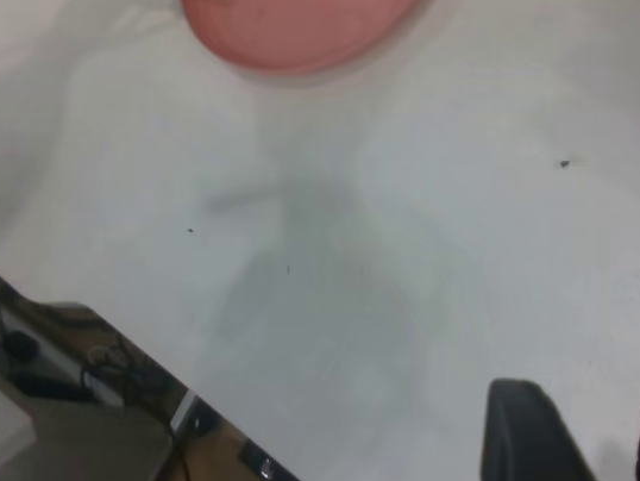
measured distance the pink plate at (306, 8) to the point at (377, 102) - 9 cm
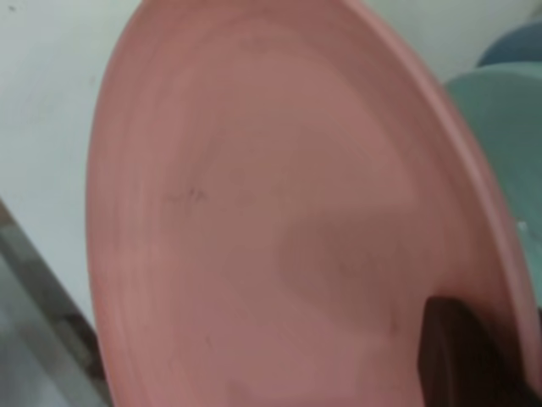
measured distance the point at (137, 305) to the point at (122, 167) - 8 cm
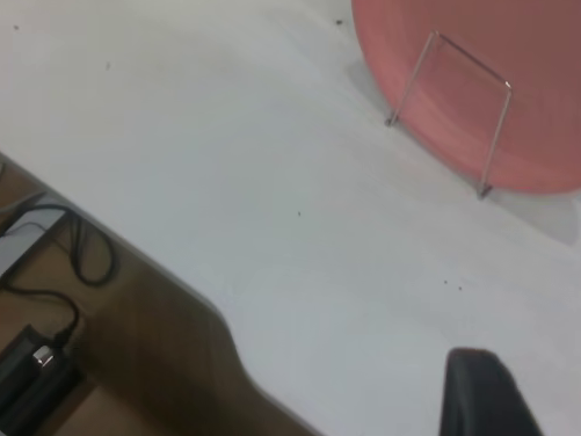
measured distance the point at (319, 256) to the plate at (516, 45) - 17 cm
